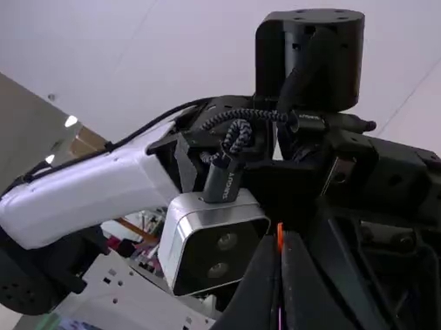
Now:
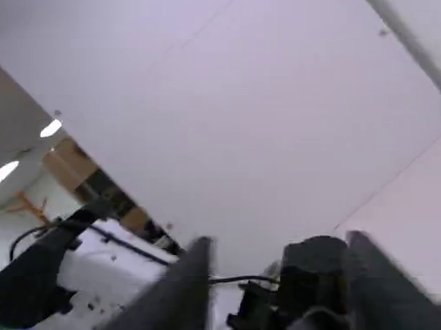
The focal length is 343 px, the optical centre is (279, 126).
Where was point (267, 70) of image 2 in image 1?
[256, 5]
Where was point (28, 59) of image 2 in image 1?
[6, 47]
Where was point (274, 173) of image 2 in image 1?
hidden
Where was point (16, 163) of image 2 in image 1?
[52, 156]
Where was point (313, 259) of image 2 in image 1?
moved
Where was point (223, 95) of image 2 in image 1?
[214, 42]
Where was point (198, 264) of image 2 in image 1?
on the gripper
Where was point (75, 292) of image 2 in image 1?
[86, 269]
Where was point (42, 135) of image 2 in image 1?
[67, 126]
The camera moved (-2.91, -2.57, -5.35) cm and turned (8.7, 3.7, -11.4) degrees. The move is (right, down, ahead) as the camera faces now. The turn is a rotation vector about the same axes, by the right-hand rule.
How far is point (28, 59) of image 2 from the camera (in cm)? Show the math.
In image 1: (6, 47)
Lens distortion: small
Without the rotation = (6, 47) rotated by (-8.7, -3.7, 11.4) degrees = (-5, 42)
Shift in x = -5 - 28 = -33 px
Pixels from centre = -5 - 279 = -284 px
Depth = (focal length × move right - pixels from centre × move ahead) / shift = (343 × (-2.91) - (-284) × (-5.35)) / (-33) = (-998.13 - 1519.4) / (-33) = -2517.53 / (-33) = 76.3 cm
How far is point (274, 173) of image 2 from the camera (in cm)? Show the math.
In image 1: hidden, so can't triangulate
Estimated depth ≈ 85.9 cm
